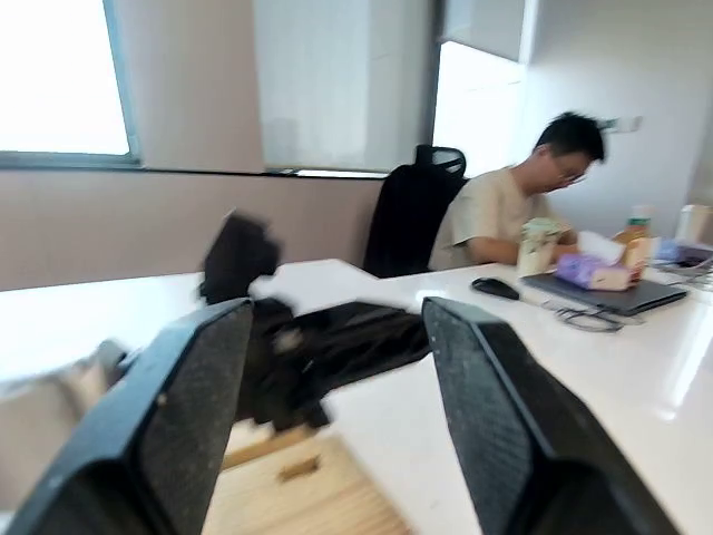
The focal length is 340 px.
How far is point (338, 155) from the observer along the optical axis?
1.74 metres

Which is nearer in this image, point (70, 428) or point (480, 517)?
point (480, 517)

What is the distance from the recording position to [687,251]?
108.2 cm

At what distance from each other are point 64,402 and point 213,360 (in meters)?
0.11

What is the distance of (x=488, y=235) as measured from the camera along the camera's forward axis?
1083 millimetres

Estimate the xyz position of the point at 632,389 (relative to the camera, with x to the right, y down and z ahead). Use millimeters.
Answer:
(382, 138, 456)

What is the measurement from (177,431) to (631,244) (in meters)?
1.02

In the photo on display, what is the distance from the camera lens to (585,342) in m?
0.58

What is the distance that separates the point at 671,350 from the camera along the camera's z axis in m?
0.57

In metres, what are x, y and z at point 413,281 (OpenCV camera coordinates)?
(0.163, -0.014, 0.847)

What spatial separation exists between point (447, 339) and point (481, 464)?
0.093 feet

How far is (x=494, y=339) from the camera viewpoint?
0.07 metres

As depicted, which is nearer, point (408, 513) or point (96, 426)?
point (96, 426)

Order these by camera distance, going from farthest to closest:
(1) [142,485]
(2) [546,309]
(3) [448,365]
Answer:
(2) [546,309], (3) [448,365], (1) [142,485]

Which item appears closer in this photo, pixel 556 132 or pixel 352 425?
pixel 352 425

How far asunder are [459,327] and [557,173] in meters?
1.23

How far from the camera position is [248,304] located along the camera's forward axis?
103 mm

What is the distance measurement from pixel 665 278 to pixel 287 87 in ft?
5.11

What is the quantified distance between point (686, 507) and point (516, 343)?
384 mm

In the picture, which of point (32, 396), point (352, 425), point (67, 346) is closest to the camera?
point (32, 396)

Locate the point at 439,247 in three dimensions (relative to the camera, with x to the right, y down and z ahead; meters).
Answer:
(0.343, -0.148, 1.281)

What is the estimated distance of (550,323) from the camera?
2.119 ft

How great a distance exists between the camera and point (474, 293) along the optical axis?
78.0 centimetres
